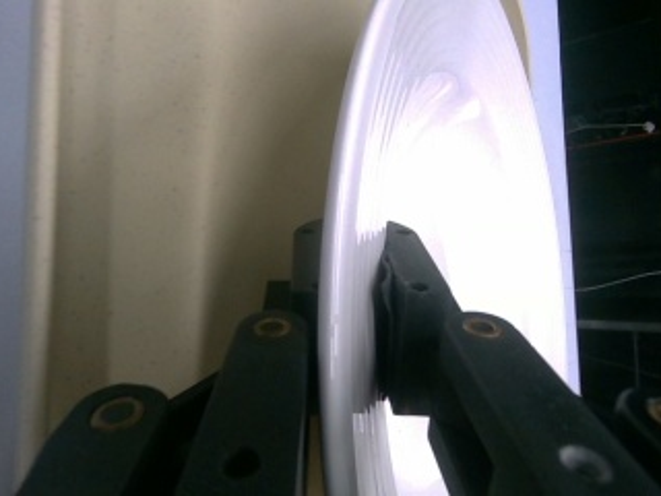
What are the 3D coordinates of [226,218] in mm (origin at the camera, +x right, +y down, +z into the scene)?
(-25, -7, 108)

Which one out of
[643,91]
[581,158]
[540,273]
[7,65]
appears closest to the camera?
[7,65]

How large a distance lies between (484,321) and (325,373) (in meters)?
0.027

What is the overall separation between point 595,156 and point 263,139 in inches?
68.54

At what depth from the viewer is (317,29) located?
5.51 inches

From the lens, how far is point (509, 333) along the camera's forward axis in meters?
0.071

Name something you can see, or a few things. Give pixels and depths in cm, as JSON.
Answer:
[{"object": "plate", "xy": [455, 156], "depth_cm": 18.3}]

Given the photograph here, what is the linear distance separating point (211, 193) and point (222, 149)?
0.011m

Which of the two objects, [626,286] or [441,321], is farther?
[626,286]

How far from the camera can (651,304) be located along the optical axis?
1.417 meters

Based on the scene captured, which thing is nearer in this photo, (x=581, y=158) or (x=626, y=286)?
(x=626, y=286)

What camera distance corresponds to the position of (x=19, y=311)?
7.3cm

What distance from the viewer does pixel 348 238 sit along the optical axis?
0.075 metres

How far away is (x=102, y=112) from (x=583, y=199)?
173.9 cm

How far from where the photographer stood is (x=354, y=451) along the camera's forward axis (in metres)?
0.068

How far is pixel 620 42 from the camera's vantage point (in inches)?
57.86

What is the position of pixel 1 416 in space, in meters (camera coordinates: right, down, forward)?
(-0.053, 0.027, 0.070)

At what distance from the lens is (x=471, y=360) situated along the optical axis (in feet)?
0.209
